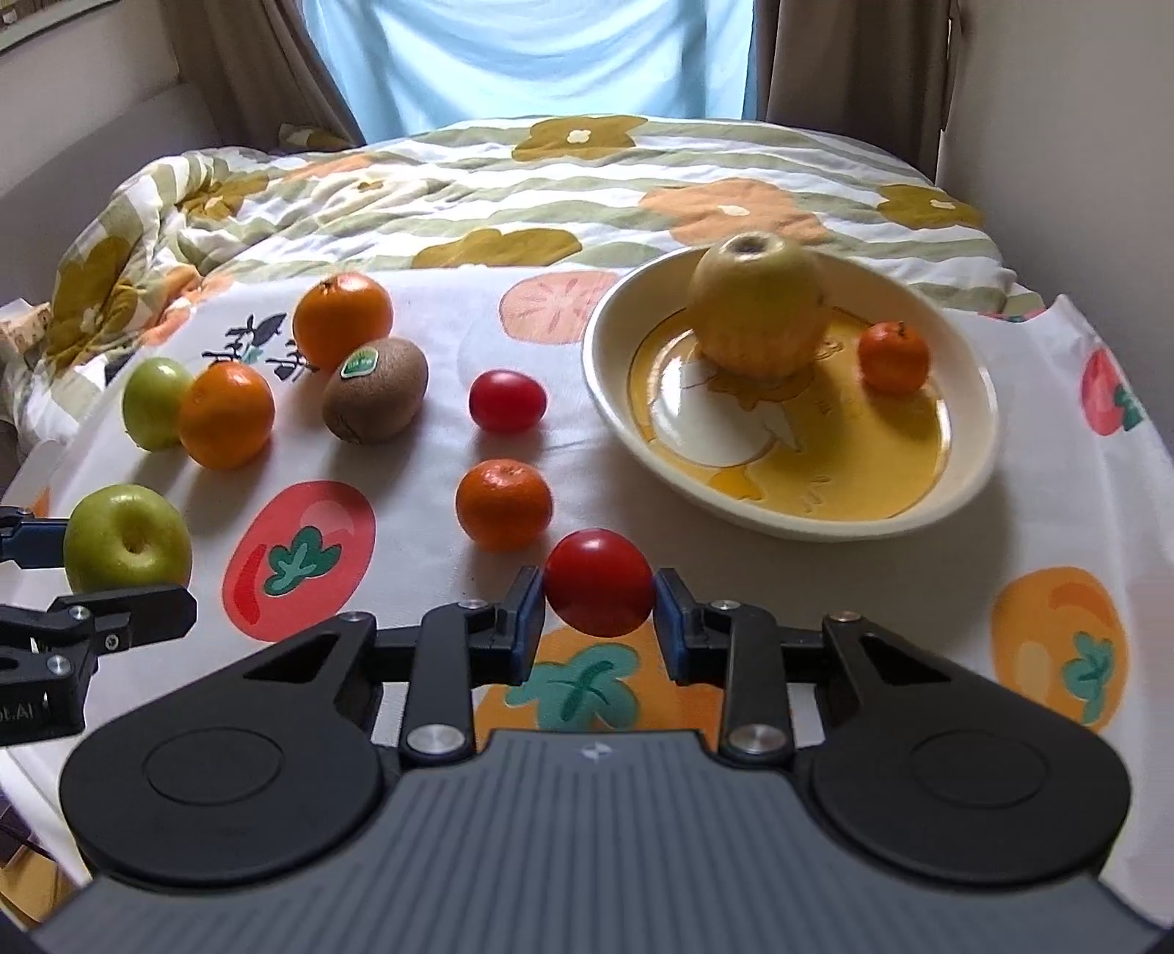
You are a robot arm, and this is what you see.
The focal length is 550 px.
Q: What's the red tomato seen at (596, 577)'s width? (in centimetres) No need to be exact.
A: 3
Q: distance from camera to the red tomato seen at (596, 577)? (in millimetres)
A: 132
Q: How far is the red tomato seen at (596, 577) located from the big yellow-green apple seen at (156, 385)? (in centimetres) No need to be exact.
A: 29
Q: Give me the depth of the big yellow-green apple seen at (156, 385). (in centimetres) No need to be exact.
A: 24
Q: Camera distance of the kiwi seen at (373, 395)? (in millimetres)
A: 234
